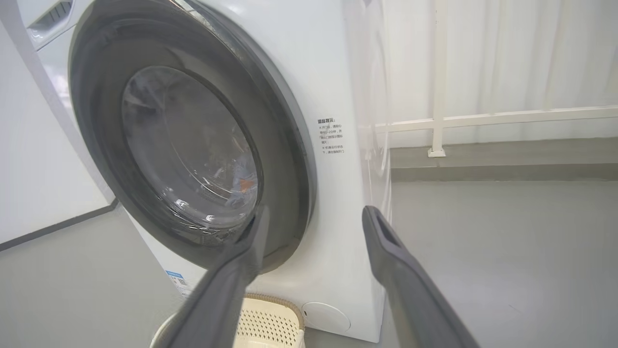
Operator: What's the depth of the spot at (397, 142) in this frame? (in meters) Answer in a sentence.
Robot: The spot at (397, 142) sits 1.27 meters from the camera.
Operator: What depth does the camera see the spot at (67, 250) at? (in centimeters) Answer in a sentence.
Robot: The distance between the lens and the spot at (67, 250) is 124 centimeters.
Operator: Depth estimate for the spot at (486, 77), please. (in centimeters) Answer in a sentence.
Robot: The camera sees the spot at (486, 77) at a depth of 100 centimeters.
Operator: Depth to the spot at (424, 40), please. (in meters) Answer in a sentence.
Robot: Along the camera's viewing axis, the spot at (424, 40) is 1.02 meters out.
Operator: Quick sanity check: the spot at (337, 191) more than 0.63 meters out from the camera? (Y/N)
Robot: N
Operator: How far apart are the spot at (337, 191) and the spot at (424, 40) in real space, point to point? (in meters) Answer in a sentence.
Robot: The real-world distance between the spot at (337, 191) and the spot at (424, 40) is approximately 1.06 meters.
